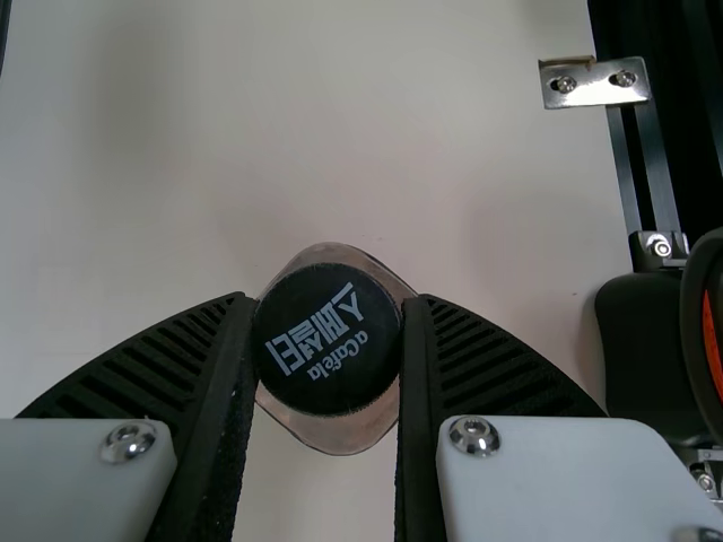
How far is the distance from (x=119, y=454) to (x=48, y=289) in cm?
30.7

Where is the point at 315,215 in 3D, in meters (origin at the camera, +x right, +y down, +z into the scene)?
(-0.031, -0.033, 0.299)

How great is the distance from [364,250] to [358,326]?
178 millimetres

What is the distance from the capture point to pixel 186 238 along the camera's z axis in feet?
1.000

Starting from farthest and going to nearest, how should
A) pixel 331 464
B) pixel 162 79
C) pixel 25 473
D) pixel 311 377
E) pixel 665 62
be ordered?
1. pixel 162 79
2. pixel 665 62
3. pixel 331 464
4. pixel 311 377
5. pixel 25 473

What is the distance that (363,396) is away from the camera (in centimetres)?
11.2

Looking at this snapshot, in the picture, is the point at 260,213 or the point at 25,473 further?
the point at 260,213

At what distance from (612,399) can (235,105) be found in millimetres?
315

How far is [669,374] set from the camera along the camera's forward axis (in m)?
0.215

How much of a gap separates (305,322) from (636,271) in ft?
0.790

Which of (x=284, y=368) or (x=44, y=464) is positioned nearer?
(x=44, y=464)

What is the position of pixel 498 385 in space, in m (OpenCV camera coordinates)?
(0.027, 0.024, 0.087)

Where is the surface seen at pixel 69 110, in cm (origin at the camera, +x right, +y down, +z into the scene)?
(-22.6, -11.9, 33.8)

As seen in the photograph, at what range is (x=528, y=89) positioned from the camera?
0.302 metres

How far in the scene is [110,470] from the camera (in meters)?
0.061

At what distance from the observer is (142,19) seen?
349mm

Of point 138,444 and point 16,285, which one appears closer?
point 138,444

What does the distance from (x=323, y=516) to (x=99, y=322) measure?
0.195 meters

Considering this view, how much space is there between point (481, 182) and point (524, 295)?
3.10 inches

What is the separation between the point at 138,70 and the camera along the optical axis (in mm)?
339

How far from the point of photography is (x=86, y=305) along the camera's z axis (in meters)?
0.302

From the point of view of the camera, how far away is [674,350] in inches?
8.33

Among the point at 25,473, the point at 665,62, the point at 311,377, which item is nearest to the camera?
the point at 25,473
